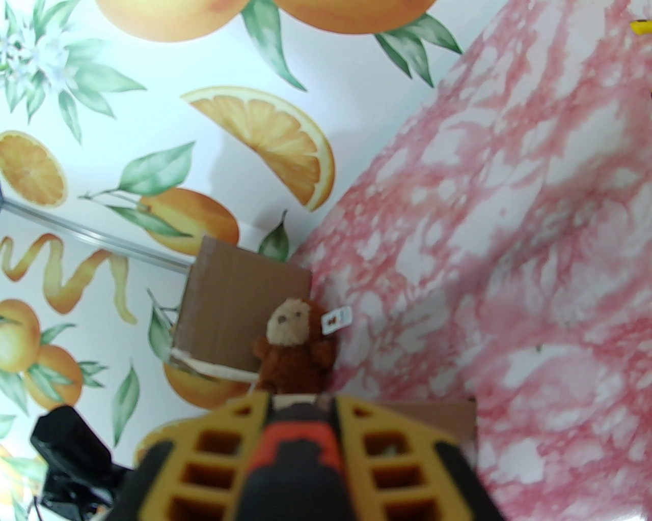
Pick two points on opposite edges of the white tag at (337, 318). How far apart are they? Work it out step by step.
Real span ≈ 5.2 cm
Opposite edges: (322, 325), (352, 312)
Span in the image = sqrt((352 - 322)^2 + (325 - 312)^2) = 33 px
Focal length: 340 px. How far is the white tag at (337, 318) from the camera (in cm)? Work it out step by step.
Depth = focal length * real span / span in the image = 340 * 5.2 / 33 = 53.6 cm
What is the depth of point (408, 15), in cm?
37.9
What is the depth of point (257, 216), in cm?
78.0
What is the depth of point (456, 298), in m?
0.32
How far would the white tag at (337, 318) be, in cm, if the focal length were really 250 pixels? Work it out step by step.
Depth = focal length * real span / span in the image = 250 * 5.2 / 33 = 39.4 cm
